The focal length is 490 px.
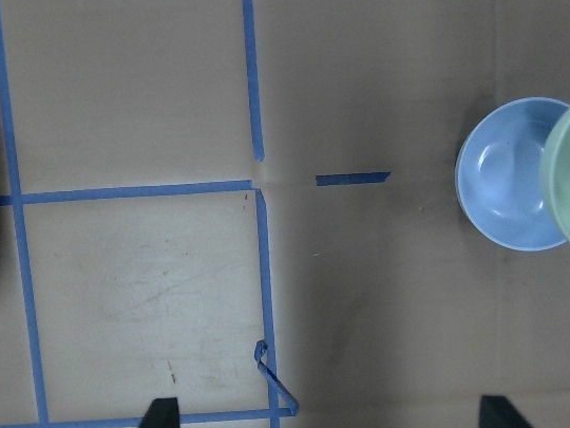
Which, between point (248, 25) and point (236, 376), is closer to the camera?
point (248, 25)

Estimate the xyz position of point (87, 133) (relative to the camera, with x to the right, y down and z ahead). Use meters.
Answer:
(-0.187, -0.076, 0.469)

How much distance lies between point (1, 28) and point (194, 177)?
8.76 inches

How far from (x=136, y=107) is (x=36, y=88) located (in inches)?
3.72

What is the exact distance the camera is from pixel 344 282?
482 millimetres

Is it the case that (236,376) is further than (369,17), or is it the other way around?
(236,376)

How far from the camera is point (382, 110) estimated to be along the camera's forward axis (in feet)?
1.536

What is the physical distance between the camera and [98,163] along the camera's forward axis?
1.546ft

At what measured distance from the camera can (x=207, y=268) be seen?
48.0 cm

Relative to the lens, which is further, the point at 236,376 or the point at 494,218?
the point at 236,376

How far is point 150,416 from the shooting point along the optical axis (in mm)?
130

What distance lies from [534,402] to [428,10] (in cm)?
40.5

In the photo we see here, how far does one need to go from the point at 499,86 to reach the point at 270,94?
21.9 cm

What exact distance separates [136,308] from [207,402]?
4.69 inches

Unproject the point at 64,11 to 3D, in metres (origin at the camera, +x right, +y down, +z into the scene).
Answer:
(-0.203, -0.187, 0.459)

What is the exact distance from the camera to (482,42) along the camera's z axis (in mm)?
463

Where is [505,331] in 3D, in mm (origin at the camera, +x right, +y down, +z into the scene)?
(222, 118, 488)

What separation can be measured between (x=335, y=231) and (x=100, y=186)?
230mm

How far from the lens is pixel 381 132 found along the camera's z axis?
1.542 feet

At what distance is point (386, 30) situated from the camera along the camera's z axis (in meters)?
0.461

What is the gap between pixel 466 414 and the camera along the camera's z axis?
495mm
